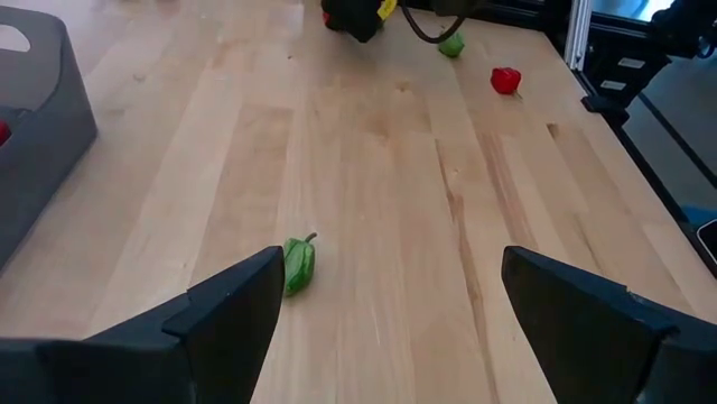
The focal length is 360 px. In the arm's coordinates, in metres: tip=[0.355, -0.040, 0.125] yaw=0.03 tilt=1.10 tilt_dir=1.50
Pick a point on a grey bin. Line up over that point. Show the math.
Grey bin: pixel (40, 134)
Going straight down, the gripper lands at: (338, 393)
Offset right in the picture ≈ -0.199 m
Offset up in the picture ≈ 0.126 m
Picture right, in the arm's axes = (cos(yaw), sin(yaw)) = (cos(0.03), sin(0.03)) = (1.000, 0.030)
Picture up, in the arm's axes = (-sin(yaw), cos(yaw)) = (-0.030, 1.000)
Move = offset right × picture right + offset up × picture up = -0.199 × (1.000, 0.030) + 0.126 × (-0.030, 1.000) = (-0.203, 0.120) m
Target = tip + move = (0.355, -0.040) + (-0.203, 0.120) = (0.152, 0.080) m
Distance to move = √((-0.203)² + 0.120²) = 0.236 m
Lined up before the move (within 0.02 m)? 0.236 ≥ 0.02, so no
